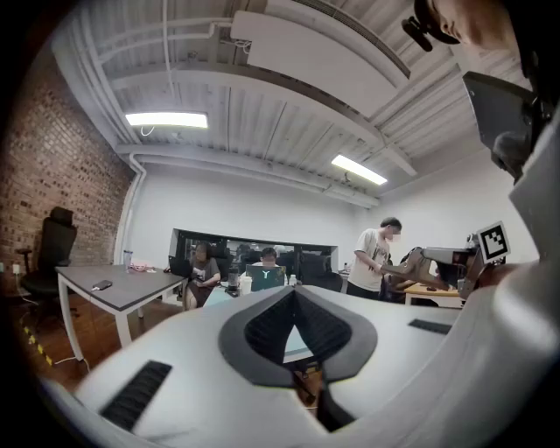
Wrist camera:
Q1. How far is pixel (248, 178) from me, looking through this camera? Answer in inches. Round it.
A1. roughly 97 in

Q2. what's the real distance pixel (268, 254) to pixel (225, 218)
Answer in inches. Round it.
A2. roughly 46 in

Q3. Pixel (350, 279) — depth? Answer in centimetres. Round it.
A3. roughly 128 cm

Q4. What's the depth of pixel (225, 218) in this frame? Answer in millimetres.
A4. roughly 2206 mm

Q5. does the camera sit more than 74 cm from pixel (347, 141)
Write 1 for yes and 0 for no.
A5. 1

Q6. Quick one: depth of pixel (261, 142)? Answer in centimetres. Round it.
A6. roughly 195 cm

